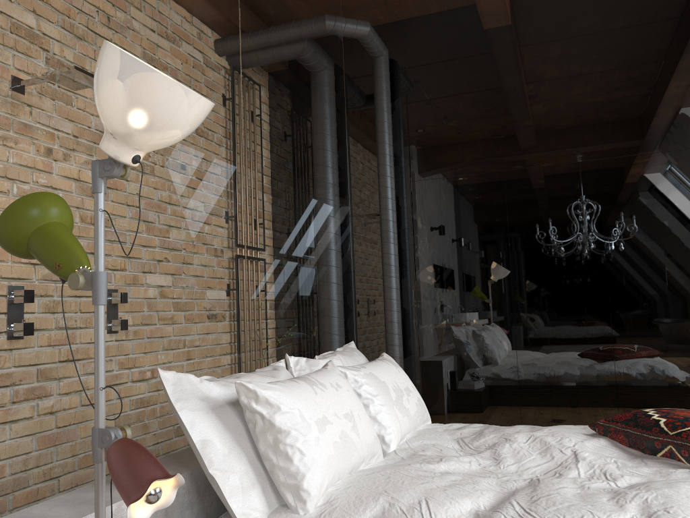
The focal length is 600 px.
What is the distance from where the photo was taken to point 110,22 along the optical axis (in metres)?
1.96

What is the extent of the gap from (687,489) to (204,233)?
1852 millimetres

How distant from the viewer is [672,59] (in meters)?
4.22

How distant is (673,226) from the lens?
4140 millimetres

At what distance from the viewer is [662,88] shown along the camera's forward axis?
4230 mm

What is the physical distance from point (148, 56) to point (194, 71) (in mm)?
286

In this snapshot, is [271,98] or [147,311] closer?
[147,311]

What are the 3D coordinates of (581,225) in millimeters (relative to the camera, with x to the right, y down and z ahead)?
(1725, -243, 4352)

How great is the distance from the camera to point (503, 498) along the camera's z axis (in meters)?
1.81

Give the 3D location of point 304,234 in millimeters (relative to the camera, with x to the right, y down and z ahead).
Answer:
(-225, -136, 3299)

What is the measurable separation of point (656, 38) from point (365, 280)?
9.09 feet

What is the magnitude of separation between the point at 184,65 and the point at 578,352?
3.35m

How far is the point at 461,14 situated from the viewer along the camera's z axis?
4.78m

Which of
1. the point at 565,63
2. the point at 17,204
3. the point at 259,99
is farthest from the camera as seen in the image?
the point at 565,63

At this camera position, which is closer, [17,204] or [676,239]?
[17,204]

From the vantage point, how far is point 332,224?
12.2ft

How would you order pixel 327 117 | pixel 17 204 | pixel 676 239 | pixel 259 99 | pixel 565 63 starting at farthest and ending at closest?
1. pixel 565 63
2. pixel 676 239
3. pixel 327 117
4. pixel 259 99
5. pixel 17 204

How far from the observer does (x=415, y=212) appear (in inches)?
189

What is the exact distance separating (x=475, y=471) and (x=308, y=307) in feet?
4.64

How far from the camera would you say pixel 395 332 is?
4536 mm

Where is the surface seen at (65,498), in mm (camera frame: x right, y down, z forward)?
(-752, 644, 1605)

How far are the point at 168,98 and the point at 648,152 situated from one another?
3935mm

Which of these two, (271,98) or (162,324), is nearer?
(162,324)
